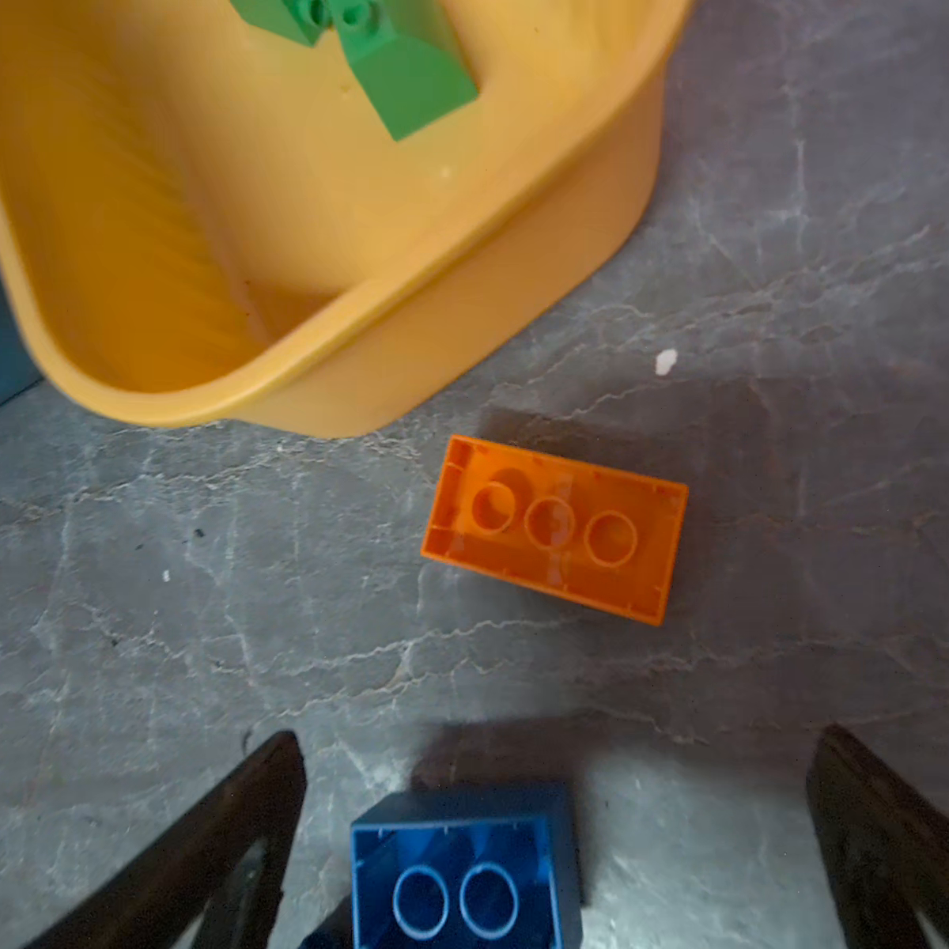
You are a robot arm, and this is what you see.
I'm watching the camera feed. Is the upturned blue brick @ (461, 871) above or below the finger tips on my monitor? Below.
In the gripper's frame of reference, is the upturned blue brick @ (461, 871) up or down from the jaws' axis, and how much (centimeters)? Down 4.4 cm.
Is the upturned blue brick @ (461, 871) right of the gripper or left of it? Left.
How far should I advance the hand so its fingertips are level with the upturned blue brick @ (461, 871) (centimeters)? Roughly 0.7 cm.
